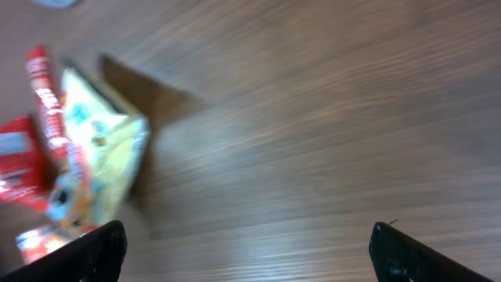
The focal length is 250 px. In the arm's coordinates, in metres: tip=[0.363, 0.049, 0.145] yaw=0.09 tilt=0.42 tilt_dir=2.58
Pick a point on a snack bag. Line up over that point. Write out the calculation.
Snack bag: at (23, 189)
Spot straight below the gripper: (304, 150)
Offset right in the image ≈ -0.381 m
Offset up in the image ≈ -0.078 m
Image right, in the arm's axes = (cos(yaw), sin(yaw)) = (cos(0.09), sin(0.09)) = (0.996, 0.090)
Image up, in the arm's axes = (-sin(yaw), cos(yaw)) = (-0.090, 0.996)
Move = offset right × image right + offset up × image up = -0.381 × (0.996, 0.090) + (-0.078) × (-0.090, 0.996) = (-0.372, -0.112) m
Target = tip + move = (0.363, 0.049) + (-0.372, -0.112) = (-0.009, -0.063) m
Distance to move = √((-0.372)² + (-0.112)²) = 0.388 m
Lined up before the move (within 0.02 m)? 0.388 ≥ 0.02, so no
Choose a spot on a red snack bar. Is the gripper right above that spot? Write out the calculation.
Red snack bar: at (37, 58)
Spot straight below the gripper: (304, 150)
Offset right in the image ≈ -0.369 m
Offset up in the image ≈ 0.102 m
Image right, in the arm's axes = (cos(yaw), sin(yaw)) = (cos(0.09), sin(0.09)) = (0.996, 0.090)
Image up, in the arm's axes = (-sin(yaw), cos(yaw)) = (-0.090, 0.996)
Move = offset right × image right + offset up × image up = -0.369 × (0.996, 0.090) + 0.102 × (-0.090, 0.996) = (-0.377, 0.068) m
Target = tip + move = (0.363, 0.049) + (-0.377, 0.068) = (-0.014, 0.117) m
Distance to move = √((-0.377)² + 0.068²) = 0.383 m
Lined up (within 0.02 m)? 0.383 ≥ 0.02, so no
